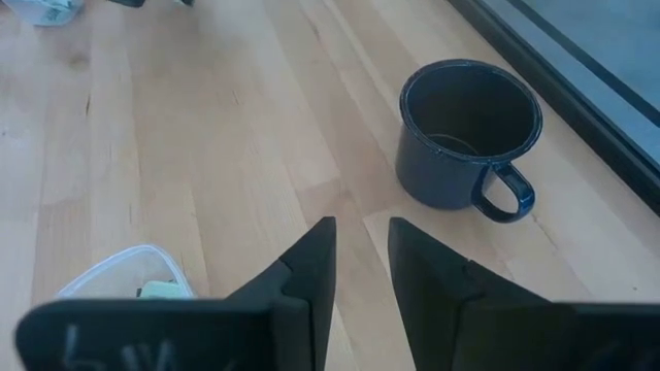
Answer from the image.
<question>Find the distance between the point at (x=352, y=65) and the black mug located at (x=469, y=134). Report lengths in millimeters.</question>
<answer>168 mm</answer>
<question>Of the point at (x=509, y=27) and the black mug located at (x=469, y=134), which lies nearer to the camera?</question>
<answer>The black mug located at (x=469, y=134)</answer>
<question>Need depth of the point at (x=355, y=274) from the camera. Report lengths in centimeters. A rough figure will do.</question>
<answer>28 cm</answer>
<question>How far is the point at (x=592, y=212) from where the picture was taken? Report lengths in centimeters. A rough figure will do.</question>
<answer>30 cm</answer>
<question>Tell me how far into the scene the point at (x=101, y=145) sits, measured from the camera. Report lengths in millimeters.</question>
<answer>351 mm</answer>
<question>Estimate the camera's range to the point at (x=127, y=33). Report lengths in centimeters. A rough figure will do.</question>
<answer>45 cm</answer>
